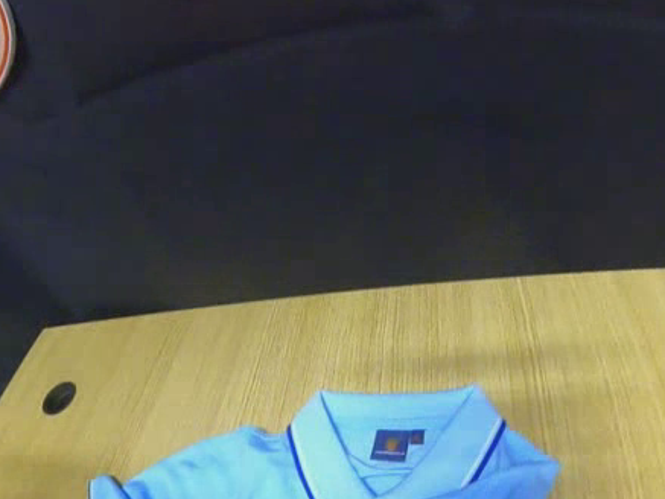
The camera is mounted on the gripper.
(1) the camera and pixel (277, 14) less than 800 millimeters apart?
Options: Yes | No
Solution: Yes
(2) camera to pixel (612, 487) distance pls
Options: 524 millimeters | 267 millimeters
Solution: 267 millimeters
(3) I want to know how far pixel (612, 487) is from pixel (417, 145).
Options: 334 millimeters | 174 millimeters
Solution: 334 millimeters
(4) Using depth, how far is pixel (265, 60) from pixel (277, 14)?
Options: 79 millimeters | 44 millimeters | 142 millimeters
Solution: 44 millimeters
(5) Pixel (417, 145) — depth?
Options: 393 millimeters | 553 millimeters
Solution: 393 millimeters
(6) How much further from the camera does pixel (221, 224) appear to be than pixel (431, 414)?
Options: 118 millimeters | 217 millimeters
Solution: 118 millimeters
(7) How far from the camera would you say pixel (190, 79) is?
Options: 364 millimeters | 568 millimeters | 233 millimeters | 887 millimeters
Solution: 364 millimeters
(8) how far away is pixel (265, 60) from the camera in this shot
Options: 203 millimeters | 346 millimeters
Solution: 346 millimeters
